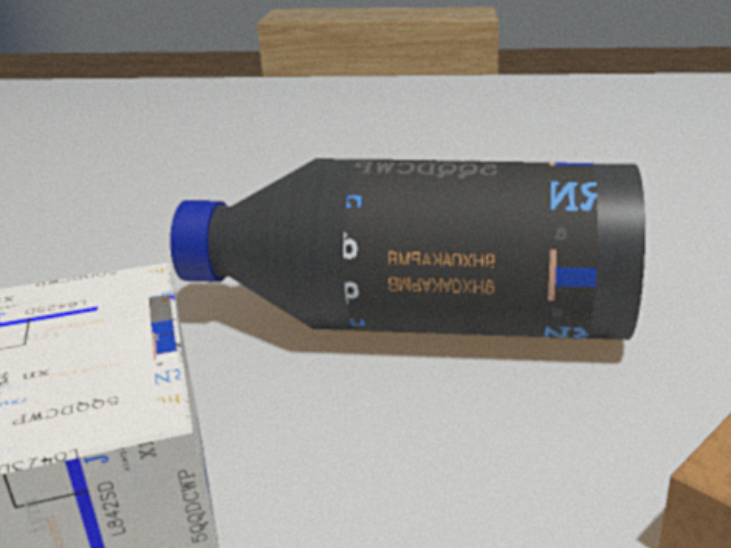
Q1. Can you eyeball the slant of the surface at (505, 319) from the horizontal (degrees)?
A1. 66 degrees.

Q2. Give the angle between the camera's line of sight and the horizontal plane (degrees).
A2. 28 degrees.

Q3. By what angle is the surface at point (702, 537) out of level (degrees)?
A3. 90 degrees.

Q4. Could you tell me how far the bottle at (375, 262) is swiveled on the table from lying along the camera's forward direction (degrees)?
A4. 79 degrees.

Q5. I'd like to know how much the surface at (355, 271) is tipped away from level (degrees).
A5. 80 degrees.

